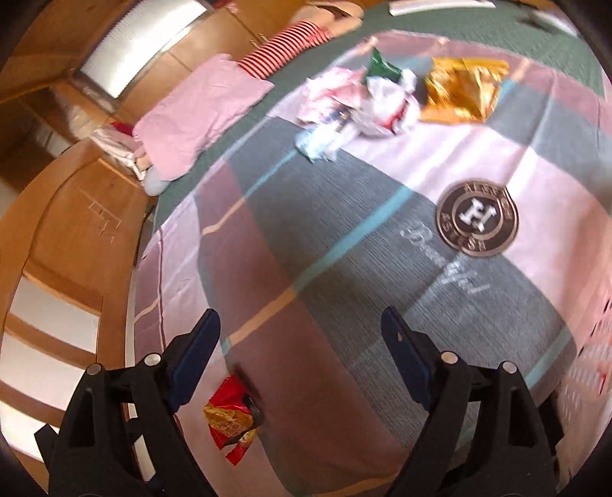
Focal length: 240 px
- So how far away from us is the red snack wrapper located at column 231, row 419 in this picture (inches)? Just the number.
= 6.5
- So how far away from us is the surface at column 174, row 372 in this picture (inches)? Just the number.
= 2.5
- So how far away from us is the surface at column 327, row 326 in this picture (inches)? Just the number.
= 7.7
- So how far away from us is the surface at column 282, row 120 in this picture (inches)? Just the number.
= 17.5
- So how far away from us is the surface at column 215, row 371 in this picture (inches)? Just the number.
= 9.4
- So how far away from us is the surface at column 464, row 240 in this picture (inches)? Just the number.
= 6.2
